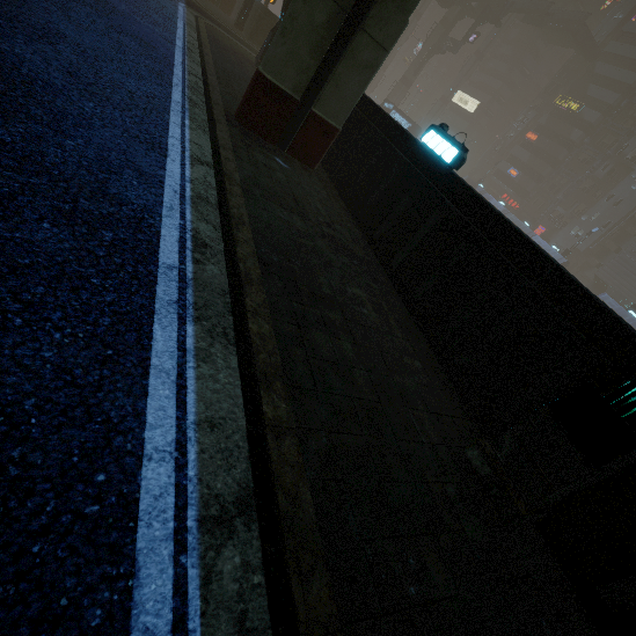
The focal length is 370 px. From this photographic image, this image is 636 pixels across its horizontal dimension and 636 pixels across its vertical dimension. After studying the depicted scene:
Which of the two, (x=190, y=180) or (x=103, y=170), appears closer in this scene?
(x=103, y=170)

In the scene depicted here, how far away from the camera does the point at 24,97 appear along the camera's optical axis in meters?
3.94

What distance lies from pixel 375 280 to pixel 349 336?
2164mm

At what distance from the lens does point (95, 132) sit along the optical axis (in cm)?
430

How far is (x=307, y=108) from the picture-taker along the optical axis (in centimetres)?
810

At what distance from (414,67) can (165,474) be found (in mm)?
71454

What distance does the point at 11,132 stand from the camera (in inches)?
134

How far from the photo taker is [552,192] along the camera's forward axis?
60.8 metres

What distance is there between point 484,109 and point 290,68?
8741cm

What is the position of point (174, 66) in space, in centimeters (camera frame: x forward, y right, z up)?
(835, -324, 568)

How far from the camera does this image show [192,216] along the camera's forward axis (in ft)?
14.1

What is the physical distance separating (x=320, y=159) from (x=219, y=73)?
460 centimetres

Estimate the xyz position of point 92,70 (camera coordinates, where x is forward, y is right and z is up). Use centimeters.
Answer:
(550, -335, 368)

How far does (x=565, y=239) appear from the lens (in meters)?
57.1

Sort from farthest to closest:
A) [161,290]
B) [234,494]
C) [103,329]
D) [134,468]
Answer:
[161,290] → [103,329] → [234,494] → [134,468]

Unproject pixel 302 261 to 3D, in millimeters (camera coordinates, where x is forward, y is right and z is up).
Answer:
(5183, -211, 797)

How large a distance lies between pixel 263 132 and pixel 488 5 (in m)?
61.5

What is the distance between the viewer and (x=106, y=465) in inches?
78.0

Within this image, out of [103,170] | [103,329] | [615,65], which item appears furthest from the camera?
[615,65]

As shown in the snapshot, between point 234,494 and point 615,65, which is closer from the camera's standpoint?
point 234,494

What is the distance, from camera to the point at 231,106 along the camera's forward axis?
8896 millimetres

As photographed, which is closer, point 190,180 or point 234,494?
point 234,494

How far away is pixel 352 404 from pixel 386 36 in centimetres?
788
